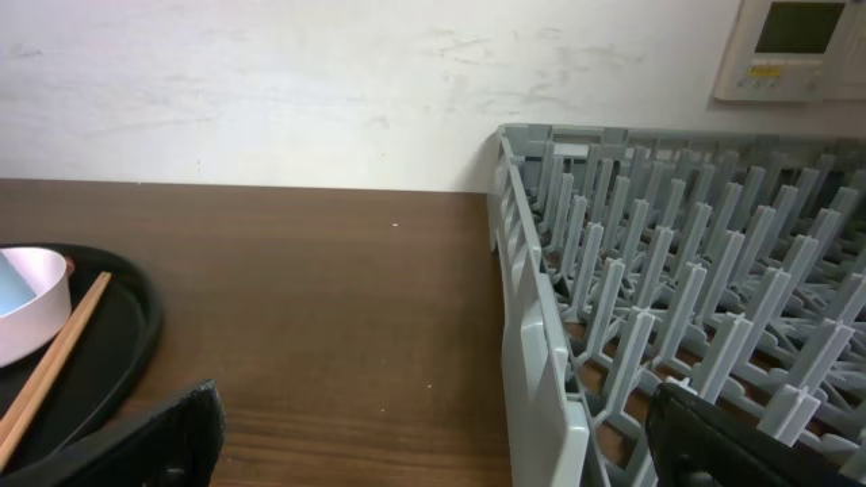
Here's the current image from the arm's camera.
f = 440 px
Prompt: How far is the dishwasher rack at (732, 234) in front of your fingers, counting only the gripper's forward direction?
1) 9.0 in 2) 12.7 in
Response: 1)

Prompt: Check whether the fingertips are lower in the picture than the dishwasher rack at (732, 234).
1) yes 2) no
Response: 1)

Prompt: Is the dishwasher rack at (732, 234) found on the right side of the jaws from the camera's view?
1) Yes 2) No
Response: 1)

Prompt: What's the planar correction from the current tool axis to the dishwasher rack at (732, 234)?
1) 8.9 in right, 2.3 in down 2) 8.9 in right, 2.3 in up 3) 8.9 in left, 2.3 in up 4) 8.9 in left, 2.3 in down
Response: 1)

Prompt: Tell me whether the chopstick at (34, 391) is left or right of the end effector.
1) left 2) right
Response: 1)

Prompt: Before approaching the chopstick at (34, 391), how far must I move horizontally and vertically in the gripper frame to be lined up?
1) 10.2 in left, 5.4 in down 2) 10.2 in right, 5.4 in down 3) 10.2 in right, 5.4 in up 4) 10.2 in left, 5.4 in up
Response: 1)

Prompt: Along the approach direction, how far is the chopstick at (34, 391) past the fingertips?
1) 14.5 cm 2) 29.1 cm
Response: 1)

